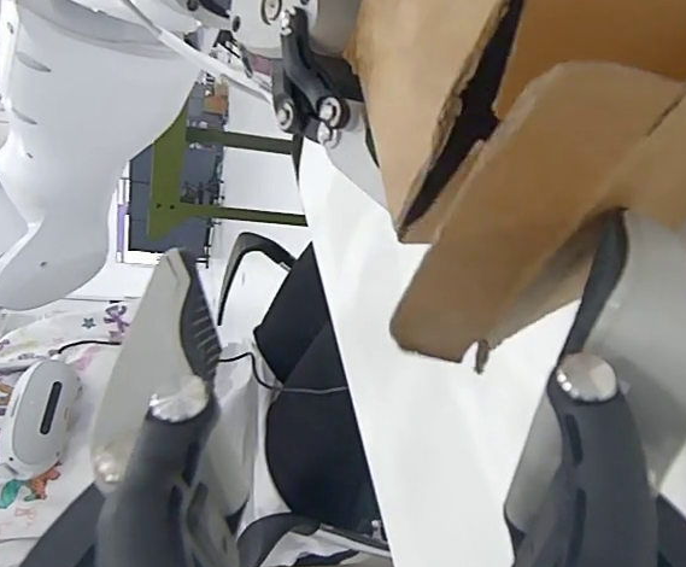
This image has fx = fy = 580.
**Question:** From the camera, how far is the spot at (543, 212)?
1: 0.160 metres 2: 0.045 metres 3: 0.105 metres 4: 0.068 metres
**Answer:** 3: 0.105 metres

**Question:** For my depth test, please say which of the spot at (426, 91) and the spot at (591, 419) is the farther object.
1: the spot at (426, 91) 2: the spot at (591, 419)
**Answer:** 1: the spot at (426, 91)

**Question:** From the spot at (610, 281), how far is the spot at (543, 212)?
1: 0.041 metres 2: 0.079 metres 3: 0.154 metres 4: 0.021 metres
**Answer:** 4: 0.021 metres

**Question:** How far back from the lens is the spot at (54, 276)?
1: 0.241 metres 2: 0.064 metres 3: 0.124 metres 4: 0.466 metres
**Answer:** 4: 0.466 metres

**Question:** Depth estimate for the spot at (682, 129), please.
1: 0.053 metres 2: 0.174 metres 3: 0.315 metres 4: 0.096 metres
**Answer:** 4: 0.096 metres

